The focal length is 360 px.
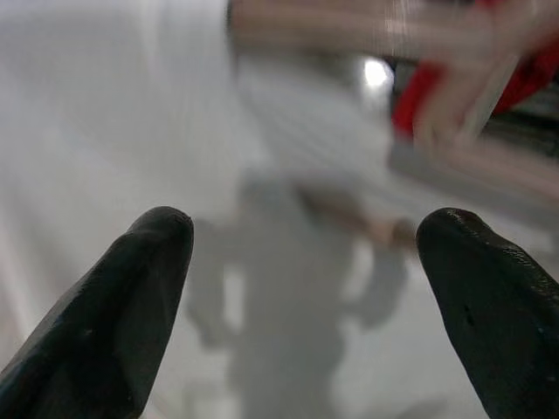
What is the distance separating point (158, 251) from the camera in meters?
0.07

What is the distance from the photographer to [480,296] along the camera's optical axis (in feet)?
0.24

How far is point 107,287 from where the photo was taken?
66 mm

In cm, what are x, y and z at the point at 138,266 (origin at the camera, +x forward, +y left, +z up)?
(7.1, 2.8, -1.2)

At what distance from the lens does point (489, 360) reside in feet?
0.24

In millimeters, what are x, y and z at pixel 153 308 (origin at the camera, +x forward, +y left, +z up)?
(75, 27, -21)

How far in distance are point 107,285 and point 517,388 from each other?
0.08 meters

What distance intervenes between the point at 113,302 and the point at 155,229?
2.1 cm

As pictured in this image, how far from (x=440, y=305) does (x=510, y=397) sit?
0.03 metres

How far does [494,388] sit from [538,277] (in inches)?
0.97

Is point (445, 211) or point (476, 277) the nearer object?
point (476, 277)

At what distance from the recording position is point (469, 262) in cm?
7.9

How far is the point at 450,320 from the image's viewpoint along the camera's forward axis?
88 millimetres

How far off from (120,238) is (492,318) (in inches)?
3.17

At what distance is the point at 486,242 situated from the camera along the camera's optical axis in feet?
0.25

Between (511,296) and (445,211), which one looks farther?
(445,211)

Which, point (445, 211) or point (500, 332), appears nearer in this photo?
point (500, 332)

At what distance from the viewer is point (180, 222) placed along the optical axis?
0.09 meters

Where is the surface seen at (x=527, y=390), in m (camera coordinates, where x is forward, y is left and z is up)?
(0.063, -0.044, -0.033)

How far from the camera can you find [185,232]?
0.288 ft

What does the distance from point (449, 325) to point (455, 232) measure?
0.02m
